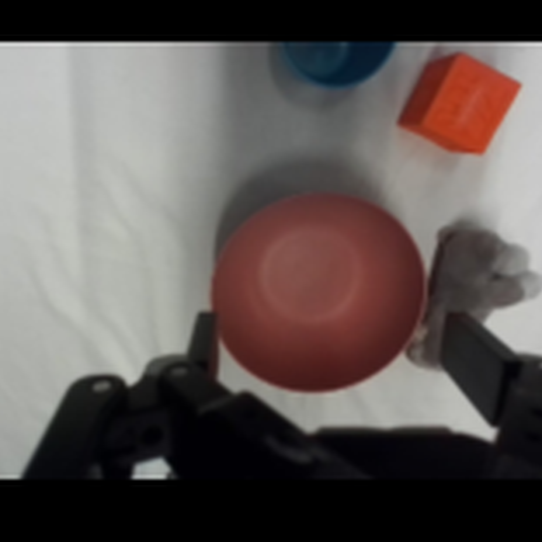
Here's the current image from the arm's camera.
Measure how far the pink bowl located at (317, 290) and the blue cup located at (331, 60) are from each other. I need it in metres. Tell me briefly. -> 0.201 meters
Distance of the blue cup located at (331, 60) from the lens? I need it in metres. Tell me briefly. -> Estimated at 0.345 meters.
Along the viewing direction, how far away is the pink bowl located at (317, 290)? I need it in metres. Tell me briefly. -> I'd say 0.405 meters.
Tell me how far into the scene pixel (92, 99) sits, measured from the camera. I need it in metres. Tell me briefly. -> I'd estimate 0.347 meters.
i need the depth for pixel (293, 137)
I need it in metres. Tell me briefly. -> It's about 0.364 meters away.
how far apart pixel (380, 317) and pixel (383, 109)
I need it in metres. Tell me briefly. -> Best guess: 0.184 meters.
